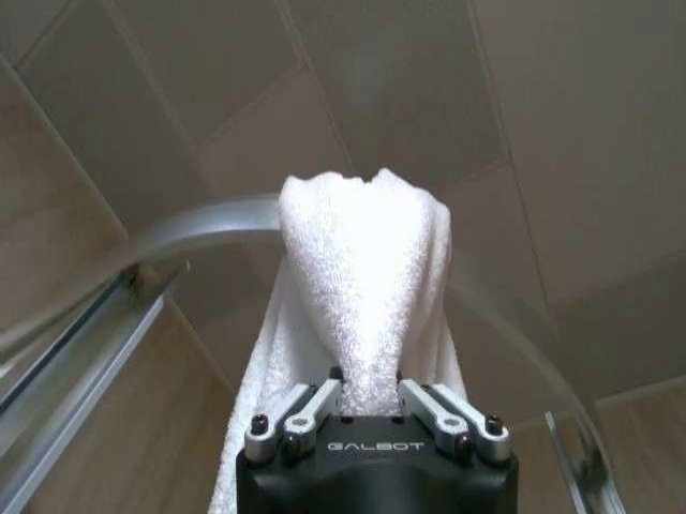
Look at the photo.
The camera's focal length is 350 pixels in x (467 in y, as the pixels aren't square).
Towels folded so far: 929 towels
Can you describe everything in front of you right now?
A white, fluffy towel is bunched up right in front of my black gripper, which has silver fingers. A shiny curved rail runs behind the towel, with straight metal bars off to the left. Behind it all are large brownish-grey tiles and some wood-look surfaces.
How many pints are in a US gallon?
Eight pints.
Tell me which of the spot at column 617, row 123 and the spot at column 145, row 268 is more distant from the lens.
the spot at column 617, row 123
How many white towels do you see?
Just one.
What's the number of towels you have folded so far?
I have folded 929 towels so far.
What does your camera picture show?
It shows my gripper at a white towel, with a curved metal rail and brownish tiles behind it.
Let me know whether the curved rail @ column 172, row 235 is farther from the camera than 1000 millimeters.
nope
